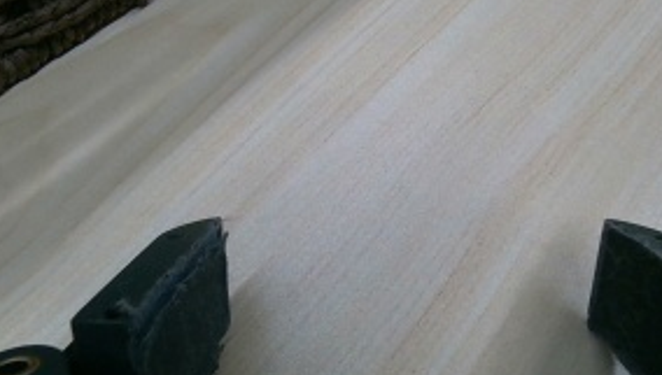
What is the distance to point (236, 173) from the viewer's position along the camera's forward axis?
0.413 ft

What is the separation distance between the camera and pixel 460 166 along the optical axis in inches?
4.90

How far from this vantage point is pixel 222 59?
14.6 centimetres

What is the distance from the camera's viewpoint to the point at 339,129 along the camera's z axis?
132 millimetres

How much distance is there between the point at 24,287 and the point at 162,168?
0.039 metres

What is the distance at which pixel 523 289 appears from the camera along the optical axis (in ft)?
0.350

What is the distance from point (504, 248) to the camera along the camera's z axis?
0.368 feet

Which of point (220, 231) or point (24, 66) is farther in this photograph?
point (24, 66)

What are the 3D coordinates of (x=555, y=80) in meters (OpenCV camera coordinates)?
(0.062, -0.030, 0.137)

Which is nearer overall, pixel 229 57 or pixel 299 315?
pixel 299 315

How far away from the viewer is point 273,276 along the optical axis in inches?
4.39

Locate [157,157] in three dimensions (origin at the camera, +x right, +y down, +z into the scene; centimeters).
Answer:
(-4.3, -0.7, 13.0)

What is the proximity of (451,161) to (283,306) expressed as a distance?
5.4cm

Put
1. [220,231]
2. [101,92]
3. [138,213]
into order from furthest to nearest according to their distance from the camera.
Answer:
[101,92], [138,213], [220,231]

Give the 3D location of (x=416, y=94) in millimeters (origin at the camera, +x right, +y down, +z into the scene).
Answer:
(23, -25, 137)

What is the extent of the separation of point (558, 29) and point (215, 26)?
101mm

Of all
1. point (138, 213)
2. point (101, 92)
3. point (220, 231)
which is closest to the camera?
point (220, 231)

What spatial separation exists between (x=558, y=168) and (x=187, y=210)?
9.0cm

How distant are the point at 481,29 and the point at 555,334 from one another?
9.1 centimetres

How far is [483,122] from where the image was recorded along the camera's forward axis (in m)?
0.131

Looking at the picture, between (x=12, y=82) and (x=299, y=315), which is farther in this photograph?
(x=12, y=82)

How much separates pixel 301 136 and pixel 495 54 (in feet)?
0.200

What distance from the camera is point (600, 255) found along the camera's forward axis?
0.282 ft
